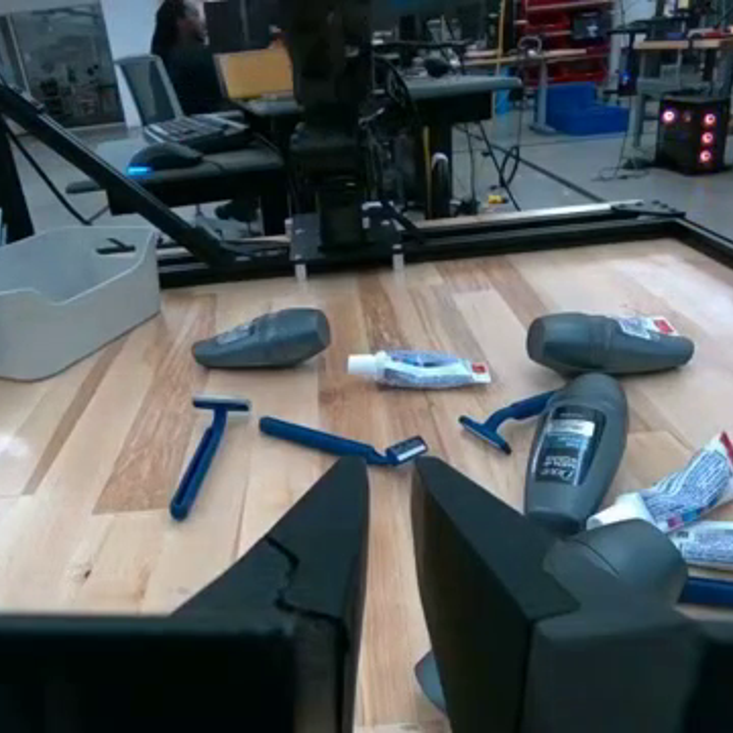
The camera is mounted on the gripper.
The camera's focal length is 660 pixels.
**Question:** how far is the hand from the dark grey oblong plastic bottle at (577, 343) at the finger tips
Answer in centimeters.
**Answer:** 38.0

